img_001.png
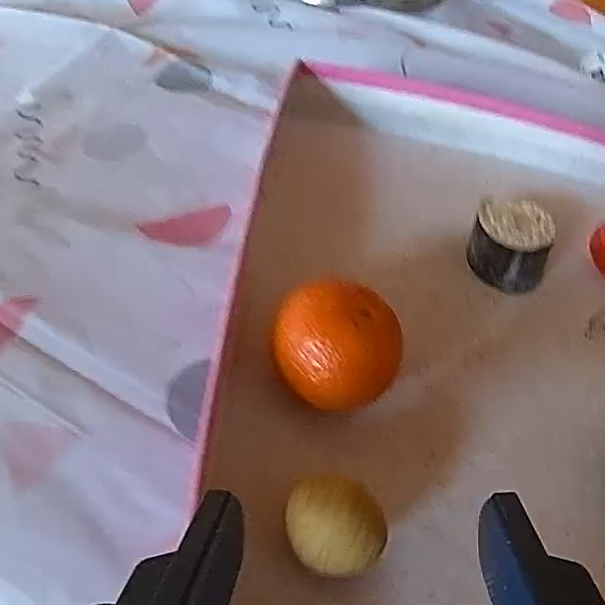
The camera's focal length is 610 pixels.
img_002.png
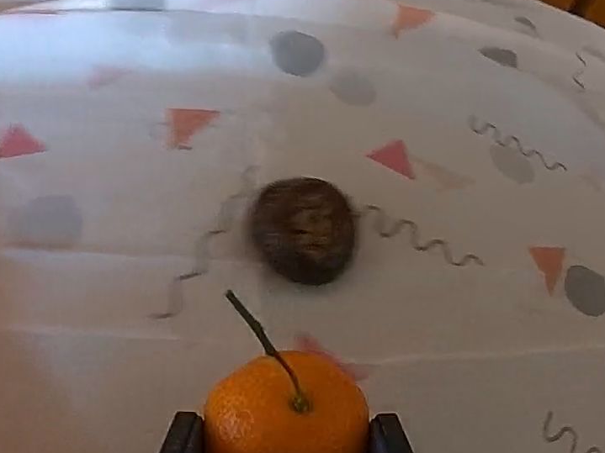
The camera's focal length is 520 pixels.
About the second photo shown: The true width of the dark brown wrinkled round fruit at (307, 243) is 4.3 centimeters.
